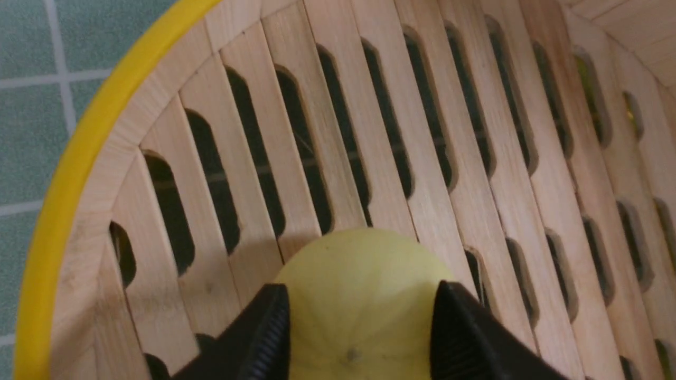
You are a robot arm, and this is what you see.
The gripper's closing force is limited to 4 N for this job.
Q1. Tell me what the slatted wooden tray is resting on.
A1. The tray is resting on a greenish-grey tiled surface.

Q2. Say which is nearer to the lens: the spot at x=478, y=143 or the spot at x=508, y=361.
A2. spot at x=508, y=361

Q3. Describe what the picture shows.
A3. Two dark gripper fingers are at a smooth, rounded pale yellow object on a slatted wooden tray with a yellow rim, above a greenish-grey tiled surface.

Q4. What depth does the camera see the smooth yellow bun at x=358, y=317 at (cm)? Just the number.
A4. 10.6

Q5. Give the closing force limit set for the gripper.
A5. 4 N

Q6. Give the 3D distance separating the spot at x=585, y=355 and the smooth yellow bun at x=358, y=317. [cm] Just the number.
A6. 9.9

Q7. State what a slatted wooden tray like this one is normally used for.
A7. It is normally used for holding, carrying or serving items such as food.

